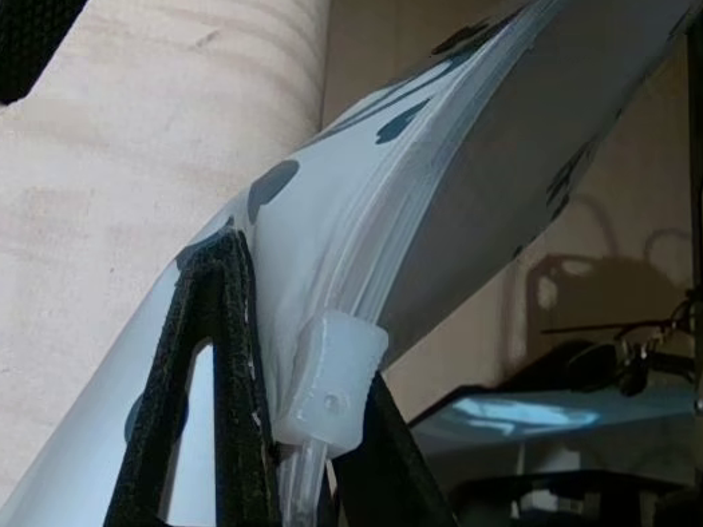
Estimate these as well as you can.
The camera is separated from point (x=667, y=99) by 53 inches.
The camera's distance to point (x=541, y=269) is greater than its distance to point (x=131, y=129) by 36 inches.
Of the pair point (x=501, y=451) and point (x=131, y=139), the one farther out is point (x=501, y=451).
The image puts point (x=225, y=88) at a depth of 11 inches.
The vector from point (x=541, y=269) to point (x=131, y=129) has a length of 38 inches.
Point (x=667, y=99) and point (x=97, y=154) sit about 48 inches from each other.
